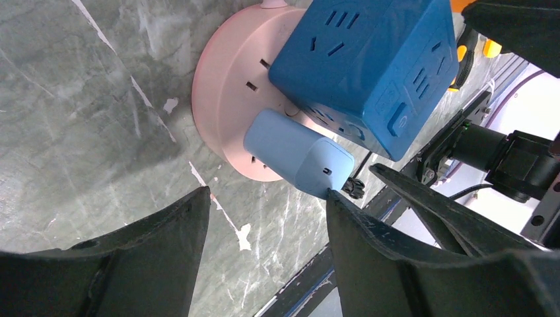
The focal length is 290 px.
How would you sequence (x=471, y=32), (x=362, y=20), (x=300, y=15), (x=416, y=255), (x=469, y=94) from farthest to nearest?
(x=469, y=94)
(x=471, y=32)
(x=300, y=15)
(x=362, y=20)
(x=416, y=255)

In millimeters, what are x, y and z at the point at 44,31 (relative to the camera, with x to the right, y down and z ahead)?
(-88, -48, 105)

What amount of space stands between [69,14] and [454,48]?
162 mm

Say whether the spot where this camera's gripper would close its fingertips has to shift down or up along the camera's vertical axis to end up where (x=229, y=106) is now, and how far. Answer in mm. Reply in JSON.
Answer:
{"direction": "up", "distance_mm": 43}

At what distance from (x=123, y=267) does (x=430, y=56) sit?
13.2 centimetres

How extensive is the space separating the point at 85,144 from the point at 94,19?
0.054 metres

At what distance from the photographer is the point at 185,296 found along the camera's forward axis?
11.0 cm

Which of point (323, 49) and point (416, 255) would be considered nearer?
point (416, 255)

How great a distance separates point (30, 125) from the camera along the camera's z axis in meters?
0.115

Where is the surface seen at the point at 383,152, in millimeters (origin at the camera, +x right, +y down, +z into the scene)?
(51, -4, 139)

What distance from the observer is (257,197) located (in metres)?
0.226

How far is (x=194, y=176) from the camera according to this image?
17.9 cm

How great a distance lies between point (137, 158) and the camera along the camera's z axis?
0.150m

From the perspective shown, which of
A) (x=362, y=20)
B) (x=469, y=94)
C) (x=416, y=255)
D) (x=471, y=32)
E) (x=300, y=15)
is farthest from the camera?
(x=469, y=94)

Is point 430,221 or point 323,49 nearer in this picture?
point 323,49

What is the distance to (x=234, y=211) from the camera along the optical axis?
216mm

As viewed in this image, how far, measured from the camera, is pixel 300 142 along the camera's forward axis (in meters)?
0.127

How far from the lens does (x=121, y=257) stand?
64 millimetres

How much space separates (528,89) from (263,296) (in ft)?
2.277

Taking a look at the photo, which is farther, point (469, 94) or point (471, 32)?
point (469, 94)

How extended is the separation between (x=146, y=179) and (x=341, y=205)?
10.8 cm

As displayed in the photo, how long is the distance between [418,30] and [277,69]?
0.202ft

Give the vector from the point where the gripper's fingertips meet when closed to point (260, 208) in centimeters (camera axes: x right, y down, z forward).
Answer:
(-0.9, 2.2, 8.5)

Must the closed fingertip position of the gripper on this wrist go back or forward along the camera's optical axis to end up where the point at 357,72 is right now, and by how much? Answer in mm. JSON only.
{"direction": "back", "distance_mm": 40}

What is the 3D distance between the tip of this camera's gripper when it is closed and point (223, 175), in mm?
55

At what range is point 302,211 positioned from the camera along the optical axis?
0.278 m

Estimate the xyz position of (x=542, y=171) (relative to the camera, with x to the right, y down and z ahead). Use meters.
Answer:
(0.333, 0.014, 0.357)
